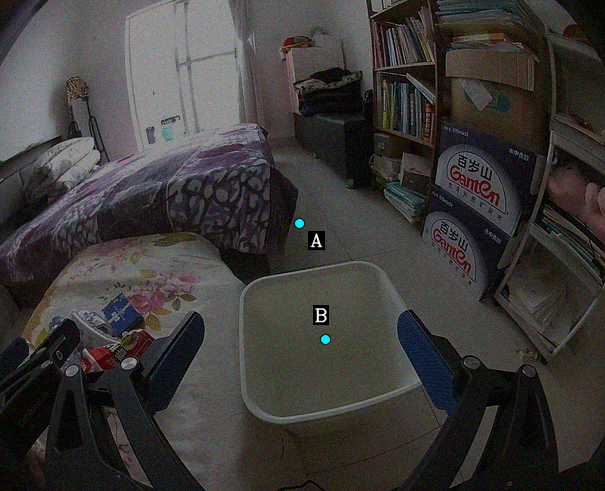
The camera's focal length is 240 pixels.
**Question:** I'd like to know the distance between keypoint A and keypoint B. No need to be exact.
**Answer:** approximately 645 mm

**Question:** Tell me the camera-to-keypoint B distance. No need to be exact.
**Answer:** approximately 454 mm

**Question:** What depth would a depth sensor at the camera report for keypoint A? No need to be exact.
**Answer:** approximately 1029 mm

